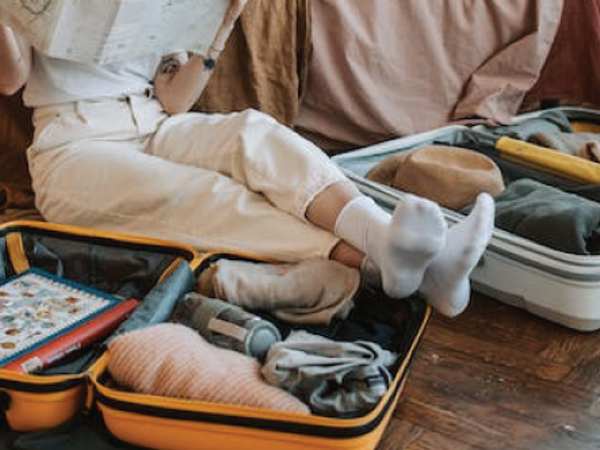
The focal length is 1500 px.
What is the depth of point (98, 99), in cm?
278.7
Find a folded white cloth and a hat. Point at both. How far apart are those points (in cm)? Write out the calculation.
Folded white cloth: at (286, 288), depth: about 248.6 cm
Hat: at (440, 174), depth: about 289.6 cm
Gap across the image: about 38.2 cm
Depth gap = 289.6 - 248.6 = 41.0 cm
Distance = sqrt(gap across the image^2 + depth gap^2) = sqrt(38.2^2 + 41.0^2) = 56.0 cm
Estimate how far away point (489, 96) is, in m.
3.409
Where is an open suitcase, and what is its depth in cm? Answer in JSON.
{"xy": [90, 372], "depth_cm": 224.8}
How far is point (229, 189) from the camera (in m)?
2.662
